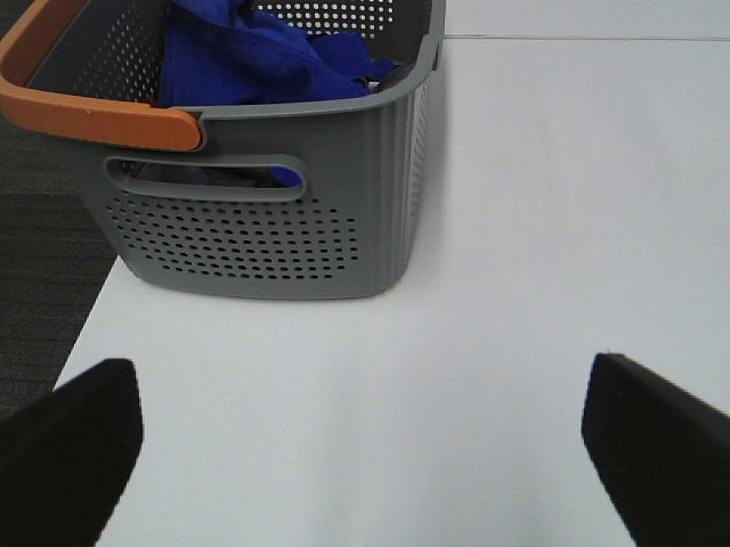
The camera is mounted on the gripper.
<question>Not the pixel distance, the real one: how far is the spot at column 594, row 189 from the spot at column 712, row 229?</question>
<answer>Roughly 9.7 cm.</answer>
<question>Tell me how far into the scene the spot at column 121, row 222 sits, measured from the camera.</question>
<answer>Roughly 39.0 cm.</answer>
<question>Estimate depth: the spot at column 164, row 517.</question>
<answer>Roughly 34.6 cm.</answer>
